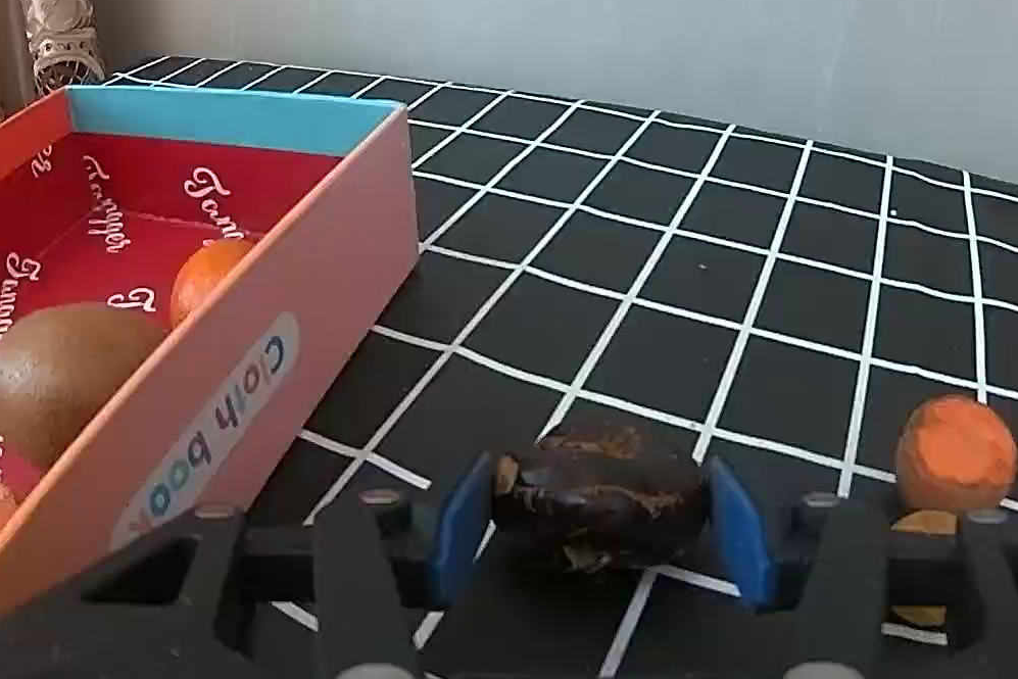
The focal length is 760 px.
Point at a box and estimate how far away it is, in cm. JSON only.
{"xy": [95, 189], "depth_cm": 27.4}
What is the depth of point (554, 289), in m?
0.250
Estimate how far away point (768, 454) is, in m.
0.194
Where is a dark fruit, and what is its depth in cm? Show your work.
Location: (606, 493)
Endpoints: (591, 424), (608, 568)
Size in pixels = √((608 − 591)² + (568 − 424)²) = 145 px
Physical size ≈ 2.6 cm
Depth = focal length × physical size ÷ size in pixels = 760 × 2.6 ÷ 145 = 13.6 cm
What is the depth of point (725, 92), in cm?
39.3
